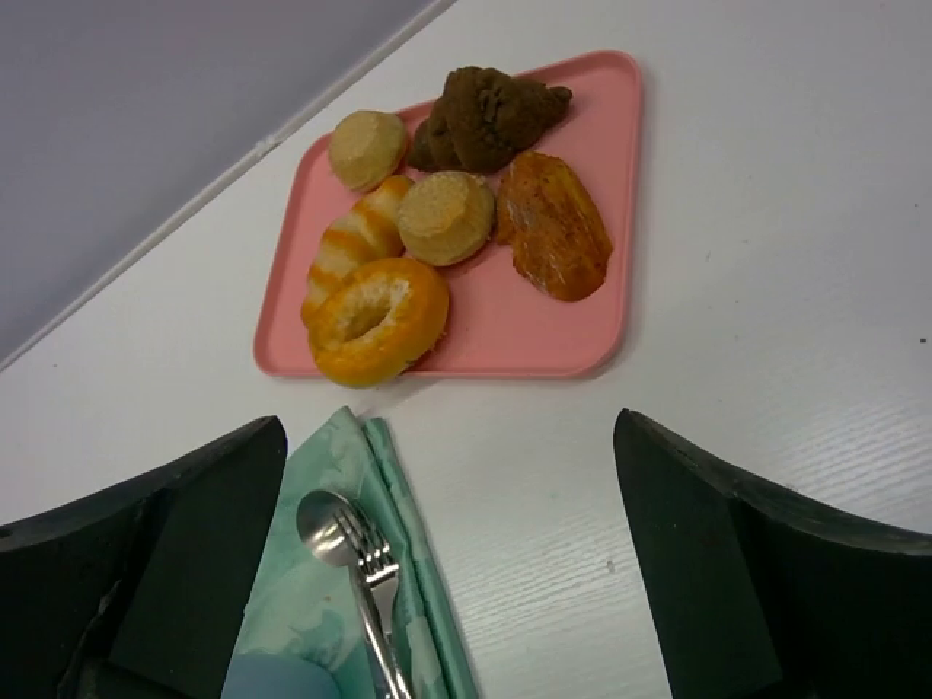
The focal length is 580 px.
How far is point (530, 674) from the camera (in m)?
0.29
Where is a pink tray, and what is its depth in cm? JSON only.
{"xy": [506, 328], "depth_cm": 35.9}
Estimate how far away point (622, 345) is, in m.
0.32
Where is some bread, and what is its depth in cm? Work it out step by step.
Position in the image: (447, 210)
Edge pixels: (398, 219), (492, 219)
Apparent span = 492 − 398 = 94 px
Physical span ≈ 6.4 cm
Distance from the camera = focal length × physical span / apparent span = 580 × 6.4 / 94 = 39.5 cm
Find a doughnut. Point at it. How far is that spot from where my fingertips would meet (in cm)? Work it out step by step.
Where the fingertips would meet: pixel (448, 428), depth ≈ 14.9 cm
Doughnut: pixel (383, 319), depth ≈ 37.8 cm
Ahead = object depth − fingertip depth = 37.8 − 14.9 = 22.9 cm
Right of the fingertips ≈ -5.1 cm
Down from the fingertips ≈ -4.1 cm
Distance = √(ahead² + right² + down²) = √(22.9² + (-5.1)² + (-4.1)²) = 23.8 cm
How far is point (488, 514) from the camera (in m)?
0.33
